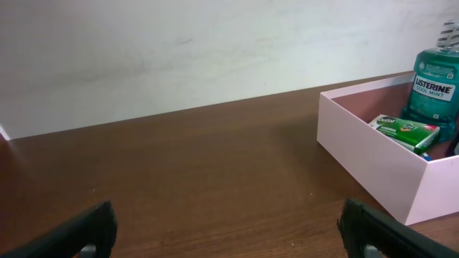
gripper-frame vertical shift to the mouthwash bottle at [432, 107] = 5.4 cm down
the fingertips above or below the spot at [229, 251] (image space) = above
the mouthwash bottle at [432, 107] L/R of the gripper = right
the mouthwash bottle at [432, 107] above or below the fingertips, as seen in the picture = above
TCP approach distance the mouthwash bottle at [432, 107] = 26.8 cm
